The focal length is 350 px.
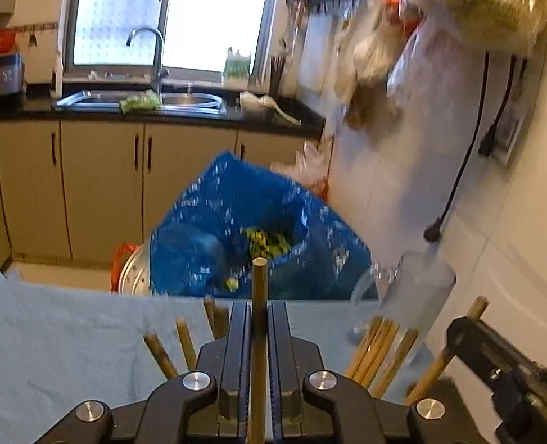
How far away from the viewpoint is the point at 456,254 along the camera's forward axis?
59.9 cm

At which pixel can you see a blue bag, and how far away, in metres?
(251, 231), 0.803 metres

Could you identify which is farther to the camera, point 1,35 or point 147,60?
point 147,60

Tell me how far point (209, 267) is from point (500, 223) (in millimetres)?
565

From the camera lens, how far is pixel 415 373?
431 mm

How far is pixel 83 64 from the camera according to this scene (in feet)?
5.306

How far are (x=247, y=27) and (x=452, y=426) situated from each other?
6.556 feet

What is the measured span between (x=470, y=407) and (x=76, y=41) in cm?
228.5

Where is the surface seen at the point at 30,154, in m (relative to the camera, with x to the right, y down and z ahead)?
(-1.028, -0.291, 1.183)

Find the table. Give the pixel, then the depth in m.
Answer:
(26, 354), 0.322 m

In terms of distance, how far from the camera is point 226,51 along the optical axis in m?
1.742

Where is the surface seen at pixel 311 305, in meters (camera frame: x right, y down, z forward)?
(0.061, 0.132, 0.535)

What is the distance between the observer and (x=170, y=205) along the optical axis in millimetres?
1416

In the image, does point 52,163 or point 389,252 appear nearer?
point 389,252

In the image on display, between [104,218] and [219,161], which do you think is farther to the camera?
[104,218]

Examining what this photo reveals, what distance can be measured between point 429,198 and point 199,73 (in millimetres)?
1505

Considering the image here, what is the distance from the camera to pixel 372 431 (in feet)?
0.205

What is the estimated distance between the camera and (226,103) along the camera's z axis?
1561 millimetres

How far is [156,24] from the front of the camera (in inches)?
62.97
